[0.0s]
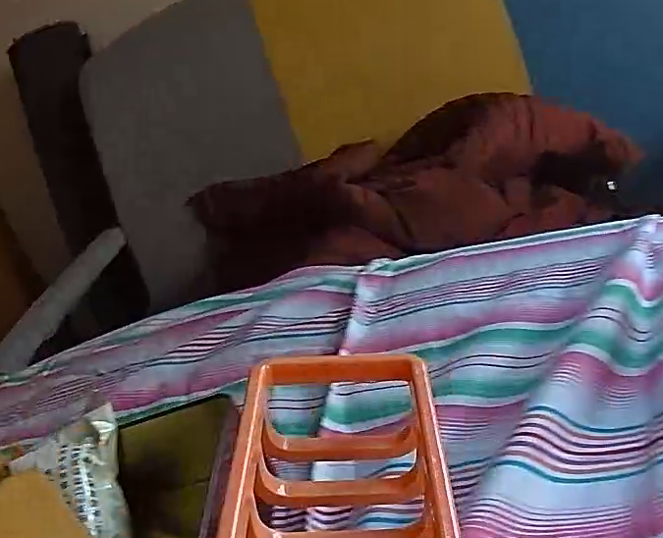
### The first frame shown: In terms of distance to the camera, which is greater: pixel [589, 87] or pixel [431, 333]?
Pixel [589, 87].

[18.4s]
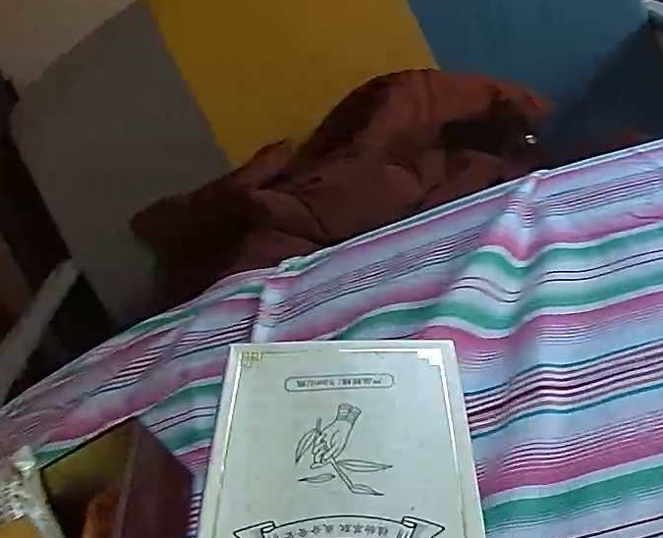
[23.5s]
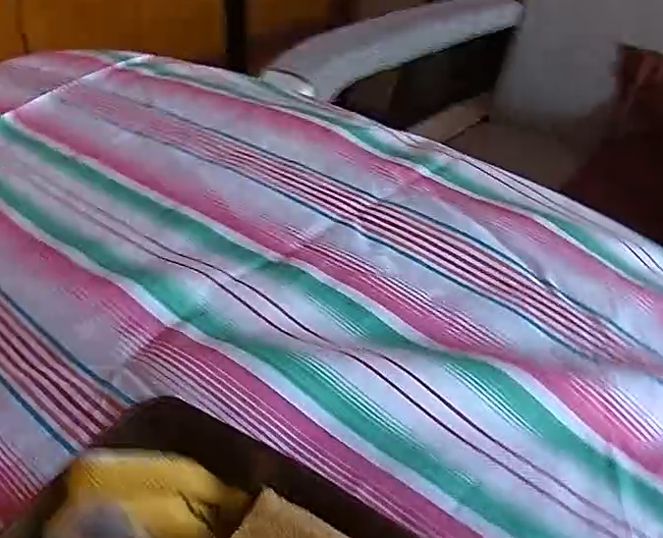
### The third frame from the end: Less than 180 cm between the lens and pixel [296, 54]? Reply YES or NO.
YES.

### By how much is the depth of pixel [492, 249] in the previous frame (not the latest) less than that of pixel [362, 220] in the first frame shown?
25.5 cm.

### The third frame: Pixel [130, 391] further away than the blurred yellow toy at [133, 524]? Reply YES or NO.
YES.

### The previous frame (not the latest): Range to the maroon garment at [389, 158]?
68.5 cm.

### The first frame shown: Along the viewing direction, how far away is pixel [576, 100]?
85.1 cm.

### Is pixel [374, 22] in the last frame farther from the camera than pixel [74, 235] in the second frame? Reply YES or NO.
NO.

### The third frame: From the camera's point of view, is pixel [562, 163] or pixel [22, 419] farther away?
Pixel [562, 163].

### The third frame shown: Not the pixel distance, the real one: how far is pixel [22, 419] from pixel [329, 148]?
23.8 cm.

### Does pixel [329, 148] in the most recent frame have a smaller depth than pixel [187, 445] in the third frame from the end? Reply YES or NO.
NO.

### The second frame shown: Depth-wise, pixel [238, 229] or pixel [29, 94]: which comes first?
Pixel [238, 229].

